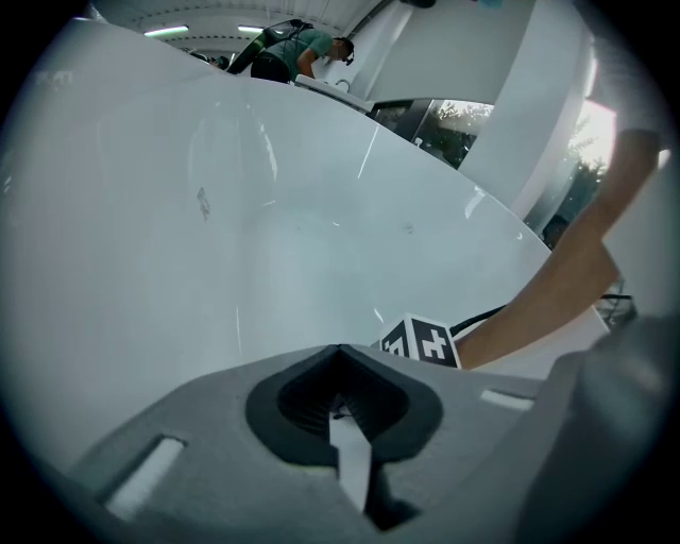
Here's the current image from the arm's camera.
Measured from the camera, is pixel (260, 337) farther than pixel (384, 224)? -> No
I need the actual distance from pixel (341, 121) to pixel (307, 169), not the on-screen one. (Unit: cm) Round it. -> 30 cm
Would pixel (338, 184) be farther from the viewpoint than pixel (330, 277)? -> Yes
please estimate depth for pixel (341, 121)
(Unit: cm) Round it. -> 61 cm
